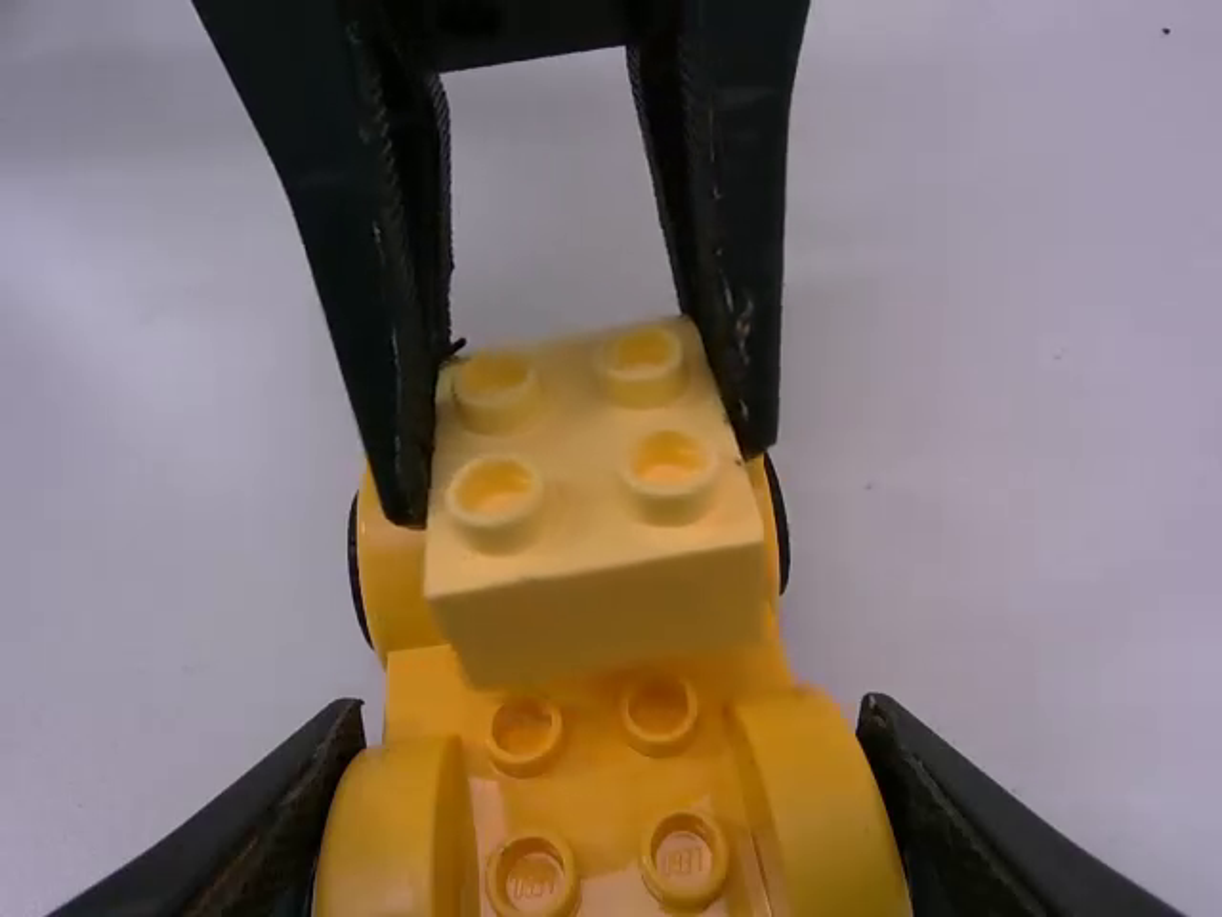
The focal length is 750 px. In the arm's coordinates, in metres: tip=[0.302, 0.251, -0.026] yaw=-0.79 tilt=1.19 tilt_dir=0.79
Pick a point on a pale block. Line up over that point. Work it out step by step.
Pale block: pixel (594, 598)
Spot straight below the gripper: (618, 742)
Error right in the image ≈ -0.001 m
Error up in the image ≈ 0.002 m
Image right, in the arm's axes = (cos(yaw), sin(yaw)) = (cos(-0.79), sin(-0.79)) = (0.704, -0.710)
Image up, in the arm's axes = (-sin(yaw), cos(yaw)) = (0.710, 0.704)
Move = error right × image right + error up × image up = -0.001 × (0.704, -0.710) + 0.002 × (0.710, 0.704) = (0.001, 0.002) m
Target = tip + move = (0.302, 0.251) + (0.001, 0.002) = (0.303, 0.253) m
Distance to move = √(0.001² + 0.002²) = 0.002 m
Already lined up (within 0.02 m)? 0.002 < 0.02, so yes
